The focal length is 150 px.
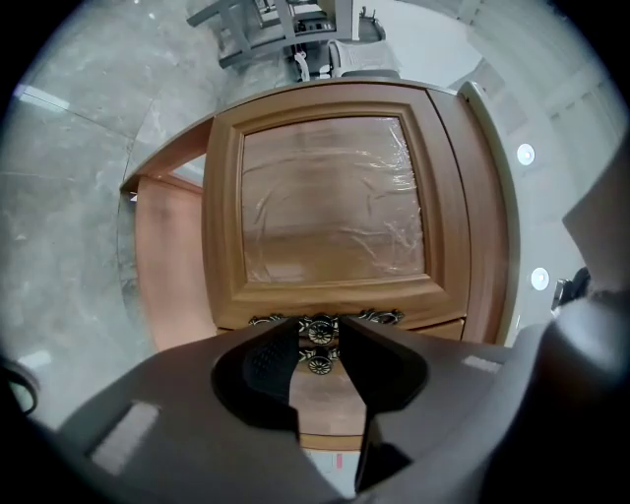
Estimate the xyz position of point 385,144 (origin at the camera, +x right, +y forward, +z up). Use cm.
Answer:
(6.4, 11.7, 9.9)

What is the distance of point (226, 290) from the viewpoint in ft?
0.419

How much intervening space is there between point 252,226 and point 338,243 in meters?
0.078

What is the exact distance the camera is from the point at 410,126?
0.356 ft

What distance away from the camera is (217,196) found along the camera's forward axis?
0.424 ft

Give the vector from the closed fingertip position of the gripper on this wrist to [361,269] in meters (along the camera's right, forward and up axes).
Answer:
(0.029, 0.010, 0.036)

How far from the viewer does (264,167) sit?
127mm

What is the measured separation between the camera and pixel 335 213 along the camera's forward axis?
122 mm

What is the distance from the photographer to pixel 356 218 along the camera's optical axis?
120 mm

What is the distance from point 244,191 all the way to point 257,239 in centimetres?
4.9

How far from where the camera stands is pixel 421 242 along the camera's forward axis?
0.378ft

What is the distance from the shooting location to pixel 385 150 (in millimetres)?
117

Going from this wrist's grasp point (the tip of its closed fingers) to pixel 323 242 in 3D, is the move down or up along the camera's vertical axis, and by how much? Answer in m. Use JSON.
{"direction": "up", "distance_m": 0.058}

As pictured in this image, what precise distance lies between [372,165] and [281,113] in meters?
0.112

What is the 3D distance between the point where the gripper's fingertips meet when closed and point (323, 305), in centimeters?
1.0

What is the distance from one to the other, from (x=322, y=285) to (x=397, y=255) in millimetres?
69

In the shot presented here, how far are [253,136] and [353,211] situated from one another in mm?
131

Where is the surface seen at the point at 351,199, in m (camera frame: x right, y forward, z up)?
(0.029, 0.120, 0.041)

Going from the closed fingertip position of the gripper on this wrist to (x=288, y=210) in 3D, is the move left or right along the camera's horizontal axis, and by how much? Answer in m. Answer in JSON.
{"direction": "left", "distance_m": 0.033}

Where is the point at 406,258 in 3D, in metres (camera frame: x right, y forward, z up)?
(0.076, 0.116, -0.009)

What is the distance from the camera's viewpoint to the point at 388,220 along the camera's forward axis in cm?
11.8

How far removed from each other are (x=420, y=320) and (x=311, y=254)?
0.115m
